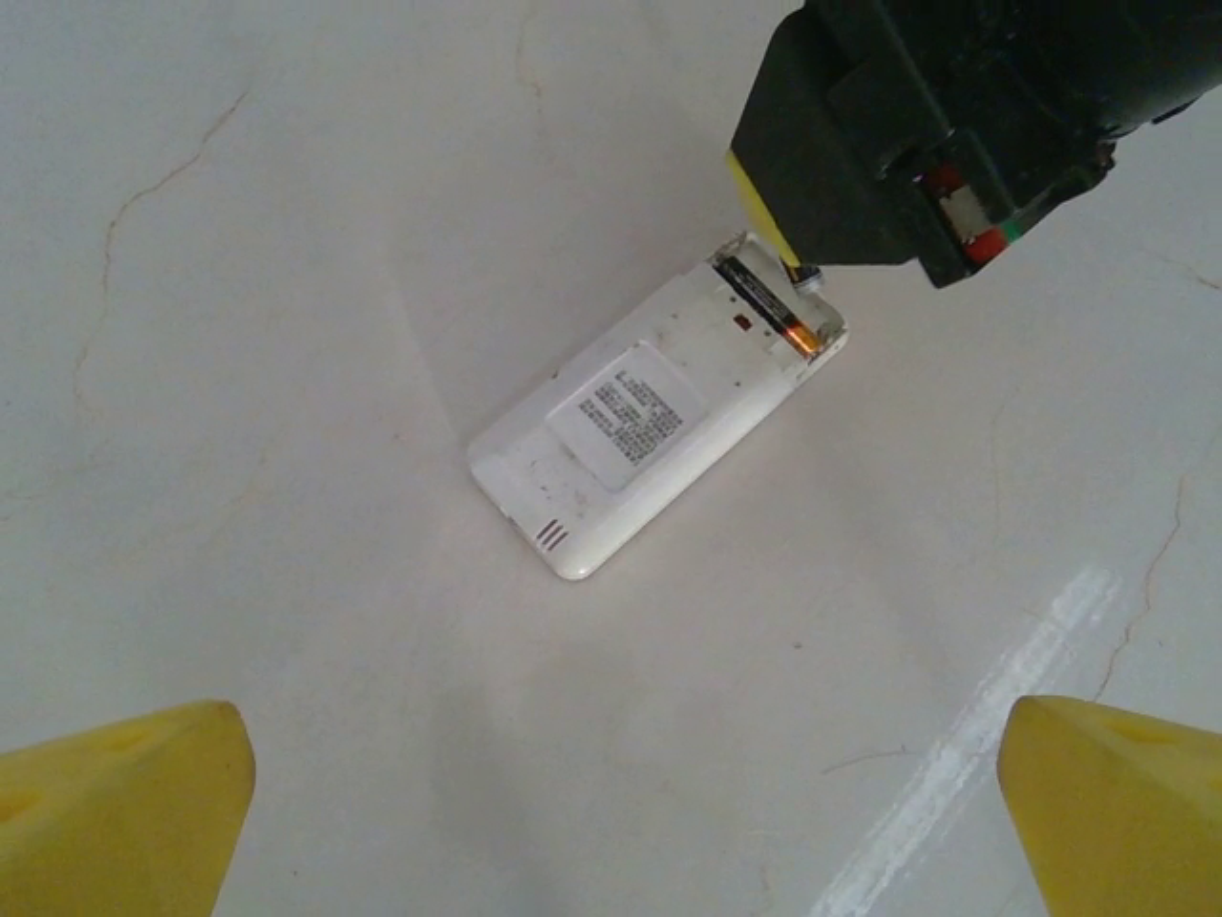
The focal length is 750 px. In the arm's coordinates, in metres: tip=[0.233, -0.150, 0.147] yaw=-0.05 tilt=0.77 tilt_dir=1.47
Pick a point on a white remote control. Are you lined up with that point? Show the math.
White remote control: at (640, 430)
Where the gripper would land if lowered straight down: (603, 718)
Offset right in the picture ≈ 0.011 m
Offset up in the picture ≈ 0.082 m
Picture right, in the arm's axes = (cos(yaw), sin(yaw)) = (cos(-0.05), sin(-0.05)) = (0.999, -0.050)
Picture up, in the arm's axes = (-sin(yaw), cos(yaw)) = (0.050, 0.999)
Move = offset right × picture right + offset up × picture up = 0.011 × (0.999, -0.050) + 0.082 × (0.050, 0.999) = (0.015, 0.081) m
Target = tip + move = (0.233, -0.150) + (0.015, 0.081) = (0.248, -0.069) m
Length of the move = √(0.015² + 0.081²) = 0.082 m
Lined up (within 0.02 m)? 0.082 ≥ 0.02, so no
